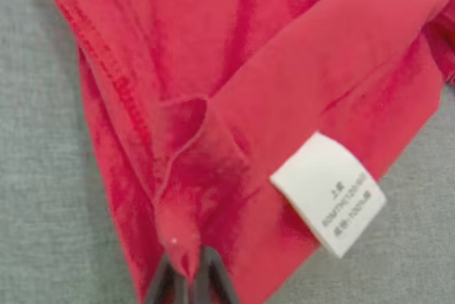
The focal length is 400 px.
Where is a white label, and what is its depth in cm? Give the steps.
Position in the image: (323, 180)
Endpoints: (294, 154), (365, 228)
Size in the image = √((365 - 294)² + (228 - 154)²) = 103 px
True size ≈ 3.6 cm
Distance = focal length · true size / size in the image = 400 · 3.6 / 103 = 14.0 cm
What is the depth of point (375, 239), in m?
0.166
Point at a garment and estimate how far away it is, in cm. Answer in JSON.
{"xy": [273, 31], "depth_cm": 15.1}
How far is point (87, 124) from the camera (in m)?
0.121
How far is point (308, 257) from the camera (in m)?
0.150
